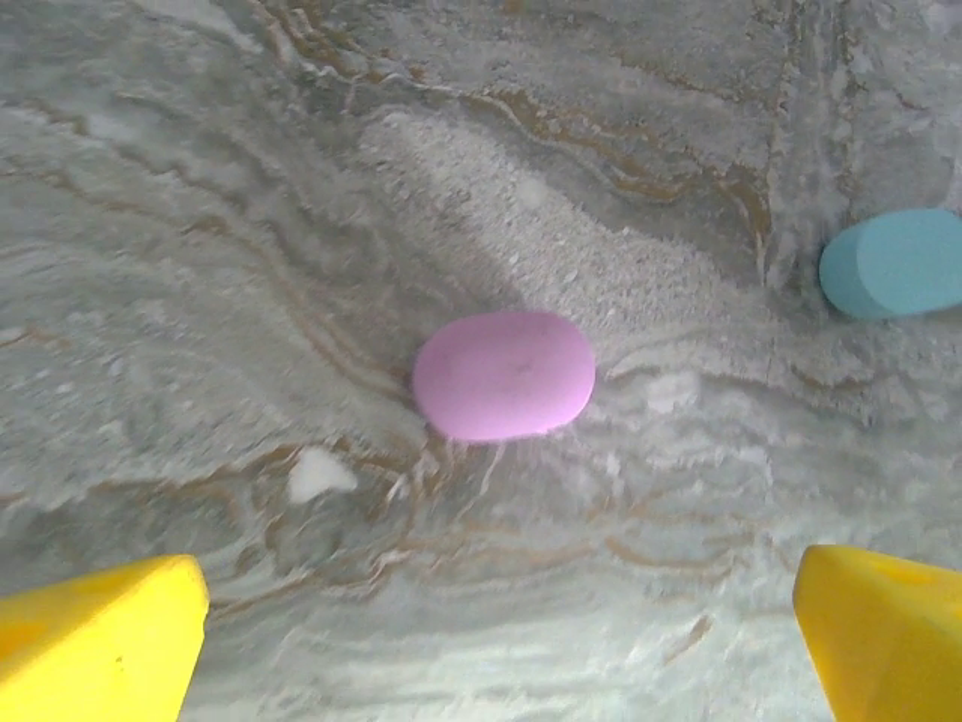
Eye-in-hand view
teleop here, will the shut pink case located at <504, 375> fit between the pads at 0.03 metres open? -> No
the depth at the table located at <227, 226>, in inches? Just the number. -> 7.8
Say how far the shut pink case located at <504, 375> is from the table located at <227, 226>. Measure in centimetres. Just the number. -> 10.6
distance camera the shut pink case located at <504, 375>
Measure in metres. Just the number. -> 0.189
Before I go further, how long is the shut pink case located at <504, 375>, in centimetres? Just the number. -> 6.1
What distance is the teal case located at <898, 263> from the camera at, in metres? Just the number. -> 0.224
